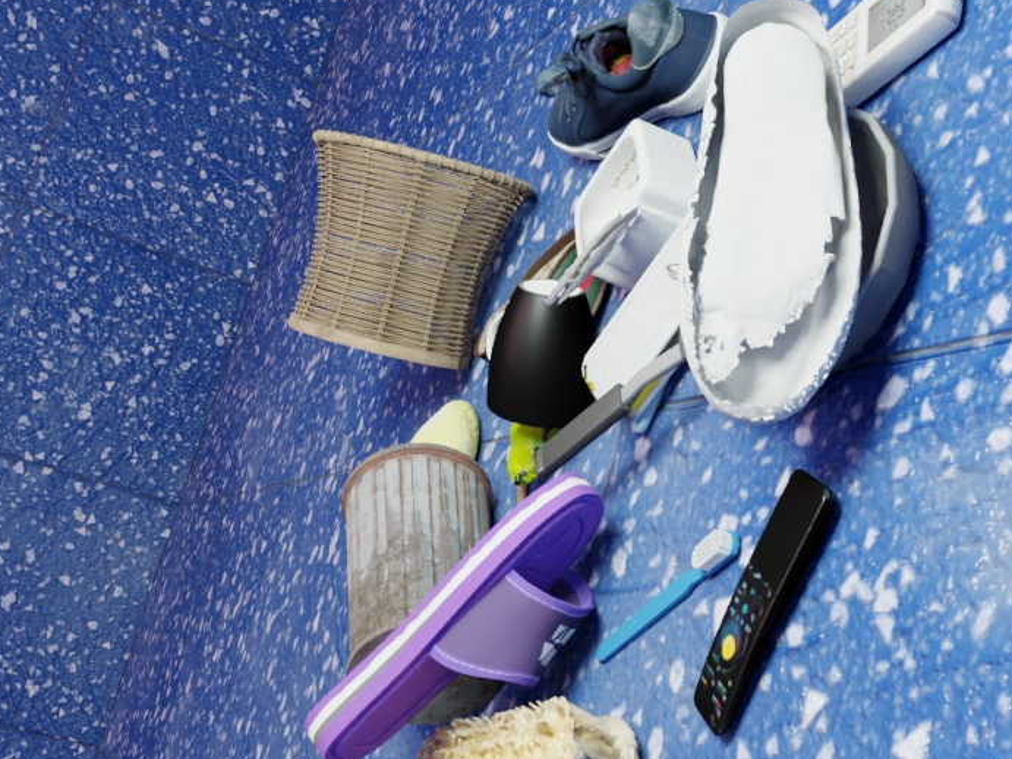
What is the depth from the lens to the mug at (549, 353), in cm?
105.8
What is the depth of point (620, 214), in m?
0.979
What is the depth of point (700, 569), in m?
0.844
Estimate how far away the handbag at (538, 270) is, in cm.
116.4
